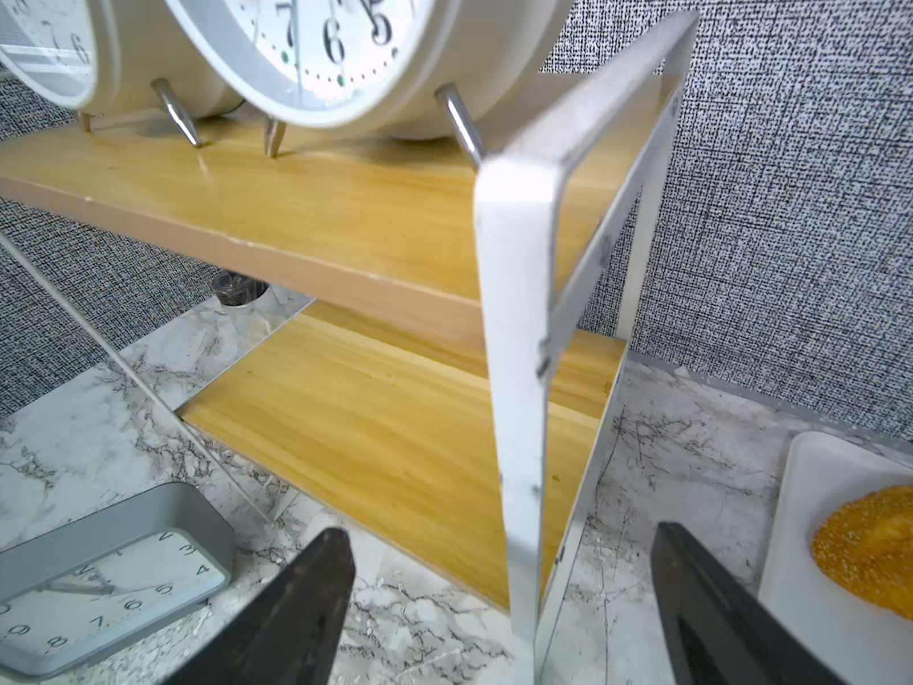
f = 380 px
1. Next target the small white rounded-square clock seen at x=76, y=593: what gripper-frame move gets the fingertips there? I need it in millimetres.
321 millimeters left, 205 millimeters down, 110 millimeters forward
